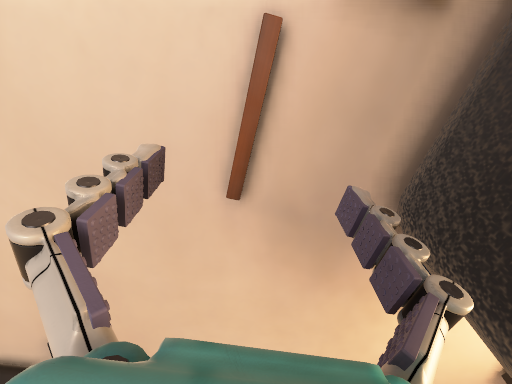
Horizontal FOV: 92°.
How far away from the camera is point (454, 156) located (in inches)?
9.99

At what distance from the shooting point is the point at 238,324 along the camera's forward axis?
0.527 metres

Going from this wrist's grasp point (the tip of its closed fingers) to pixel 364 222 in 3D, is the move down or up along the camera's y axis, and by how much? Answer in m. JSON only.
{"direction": "down", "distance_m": 0.020}

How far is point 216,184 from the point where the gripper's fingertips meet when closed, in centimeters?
21.8

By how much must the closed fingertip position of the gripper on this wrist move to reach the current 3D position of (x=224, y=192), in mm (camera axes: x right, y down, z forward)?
(-47, 5, 216)

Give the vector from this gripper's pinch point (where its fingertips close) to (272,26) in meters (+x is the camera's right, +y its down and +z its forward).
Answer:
(0.016, -0.162, 0.099)

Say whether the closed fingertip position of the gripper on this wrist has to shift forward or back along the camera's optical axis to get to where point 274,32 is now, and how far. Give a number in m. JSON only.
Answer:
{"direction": "forward", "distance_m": 0.102}

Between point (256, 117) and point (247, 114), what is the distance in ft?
0.037

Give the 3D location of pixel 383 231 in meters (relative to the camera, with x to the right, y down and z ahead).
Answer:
(0.059, 0.018, 0.114)

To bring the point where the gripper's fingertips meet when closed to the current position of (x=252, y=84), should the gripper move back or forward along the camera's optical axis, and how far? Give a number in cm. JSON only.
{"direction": "forward", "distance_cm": 12.6}

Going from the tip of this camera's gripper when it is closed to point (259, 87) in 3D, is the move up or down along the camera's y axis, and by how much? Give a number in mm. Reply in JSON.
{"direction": "up", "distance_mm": 112}

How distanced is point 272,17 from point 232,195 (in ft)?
0.691

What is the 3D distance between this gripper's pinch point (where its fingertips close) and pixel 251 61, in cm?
19.4

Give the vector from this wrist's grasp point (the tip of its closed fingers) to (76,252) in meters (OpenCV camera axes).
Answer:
(-0.049, 0.021, -0.081)

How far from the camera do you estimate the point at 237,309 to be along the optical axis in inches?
19.77

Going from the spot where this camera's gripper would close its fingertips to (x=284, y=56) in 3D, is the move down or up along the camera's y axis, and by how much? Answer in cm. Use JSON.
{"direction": "up", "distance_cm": 14.7}

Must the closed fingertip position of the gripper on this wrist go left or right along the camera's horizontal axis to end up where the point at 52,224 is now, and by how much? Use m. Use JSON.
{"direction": "left", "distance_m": 0.060}

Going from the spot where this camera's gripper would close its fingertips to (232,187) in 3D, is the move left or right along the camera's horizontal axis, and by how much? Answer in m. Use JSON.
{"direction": "left", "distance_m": 0.032}

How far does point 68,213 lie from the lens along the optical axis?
3.13 inches

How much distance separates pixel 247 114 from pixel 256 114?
0.035 feet
